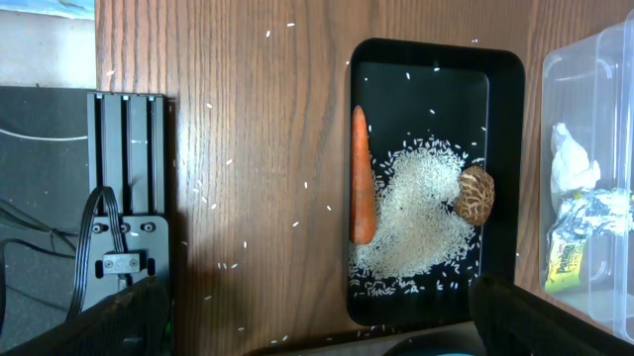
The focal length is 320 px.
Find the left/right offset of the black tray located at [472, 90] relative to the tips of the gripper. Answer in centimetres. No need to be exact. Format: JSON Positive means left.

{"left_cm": -17}

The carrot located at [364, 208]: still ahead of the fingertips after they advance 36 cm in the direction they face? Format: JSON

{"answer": false}

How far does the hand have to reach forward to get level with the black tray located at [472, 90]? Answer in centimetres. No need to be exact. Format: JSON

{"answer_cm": 29}

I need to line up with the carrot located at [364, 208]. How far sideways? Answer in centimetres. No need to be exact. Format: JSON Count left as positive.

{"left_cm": -4}

